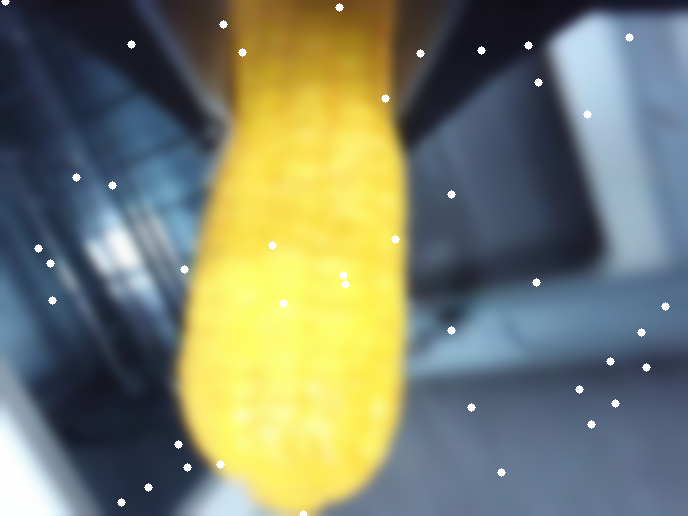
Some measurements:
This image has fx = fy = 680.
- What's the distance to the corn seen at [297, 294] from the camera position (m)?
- The image puts the corn seen at [297, 294] at a depth of 0.100 m.
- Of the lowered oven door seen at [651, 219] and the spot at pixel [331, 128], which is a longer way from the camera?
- Comparing how far the lowered oven door seen at [651, 219] and the spot at pixel [331, 128] are from the camera, the farther is the lowered oven door seen at [651, 219].
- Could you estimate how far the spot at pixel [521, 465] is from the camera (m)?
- From the lens, the spot at pixel [521, 465] is about 0.350 m away.
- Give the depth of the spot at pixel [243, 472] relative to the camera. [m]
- The distance between the lens and the spot at pixel [243, 472] is 0.099 m.
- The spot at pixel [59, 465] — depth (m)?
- In camera coordinates, the spot at pixel [59, 465] has a depth of 0.181 m.
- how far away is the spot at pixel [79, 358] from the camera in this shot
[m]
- From where the picture was taken, the spot at pixel [79, 358] is about 0.412 m away.
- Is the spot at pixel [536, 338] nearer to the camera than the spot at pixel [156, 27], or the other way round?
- Of the spot at pixel [156, 27] and the spot at pixel [536, 338], nearest the camera position is the spot at pixel [156, 27].
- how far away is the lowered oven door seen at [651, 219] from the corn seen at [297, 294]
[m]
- Taking depth into account, the corn seen at [297, 294] and the lowered oven door seen at [651, 219] are 0.173 m apart.
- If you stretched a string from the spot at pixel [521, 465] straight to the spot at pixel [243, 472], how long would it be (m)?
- As the crow flies, the spot at pixel [521, 465] to the spot at pixel [243, 472] is 0.282 m.
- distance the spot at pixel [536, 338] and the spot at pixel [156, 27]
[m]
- Measured point to point, the spot at pixel [536, 338] and the spot at pixel [156, 27] are 0.216 m apart.
